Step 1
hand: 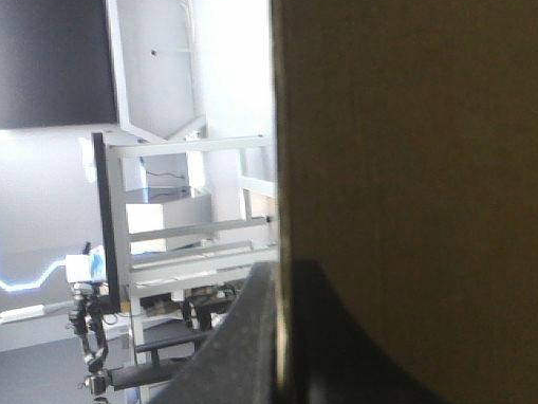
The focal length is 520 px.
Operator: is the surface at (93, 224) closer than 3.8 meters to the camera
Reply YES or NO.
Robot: NO
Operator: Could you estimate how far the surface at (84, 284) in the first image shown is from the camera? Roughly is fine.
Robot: about 2.7 meters
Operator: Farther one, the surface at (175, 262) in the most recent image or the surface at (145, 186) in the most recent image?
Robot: the surface at (145, 186) in the most recent image
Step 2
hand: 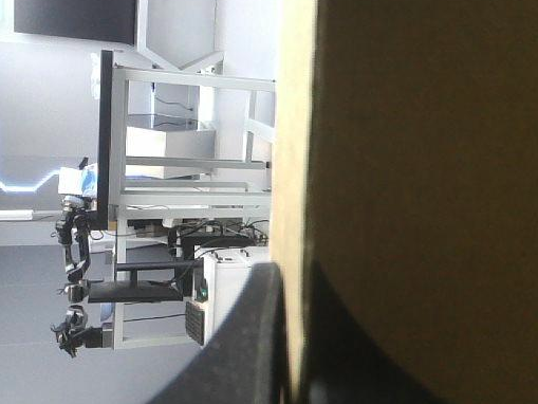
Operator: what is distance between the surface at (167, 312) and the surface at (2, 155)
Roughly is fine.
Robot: about 2.6 meters
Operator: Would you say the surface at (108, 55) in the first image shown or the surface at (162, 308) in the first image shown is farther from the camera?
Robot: the surface at (108, 55) in the first image shown
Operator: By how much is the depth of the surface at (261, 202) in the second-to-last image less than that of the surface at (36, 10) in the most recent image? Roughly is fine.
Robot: 1.2 meters
